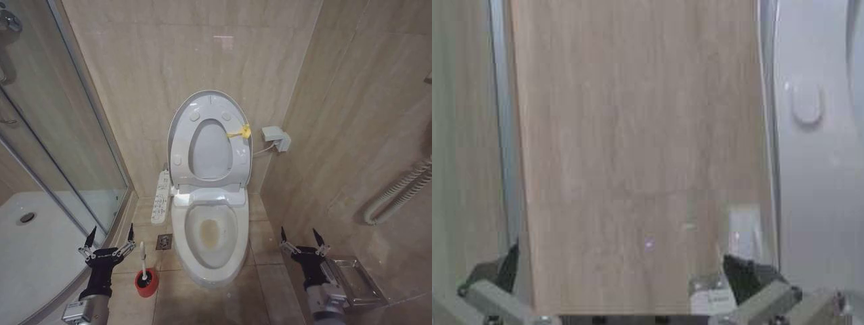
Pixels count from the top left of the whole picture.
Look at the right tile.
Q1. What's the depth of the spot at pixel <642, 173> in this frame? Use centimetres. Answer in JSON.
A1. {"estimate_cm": 84.9}

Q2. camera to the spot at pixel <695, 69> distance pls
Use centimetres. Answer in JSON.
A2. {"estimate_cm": 83.7}

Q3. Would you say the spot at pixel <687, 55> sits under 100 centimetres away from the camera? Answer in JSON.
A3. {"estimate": true}

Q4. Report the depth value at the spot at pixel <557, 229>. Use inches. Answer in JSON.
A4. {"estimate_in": 34.0}

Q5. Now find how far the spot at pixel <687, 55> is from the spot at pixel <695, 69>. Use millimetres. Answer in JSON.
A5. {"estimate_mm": 25}

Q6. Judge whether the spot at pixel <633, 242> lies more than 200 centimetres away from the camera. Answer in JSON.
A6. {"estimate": false}

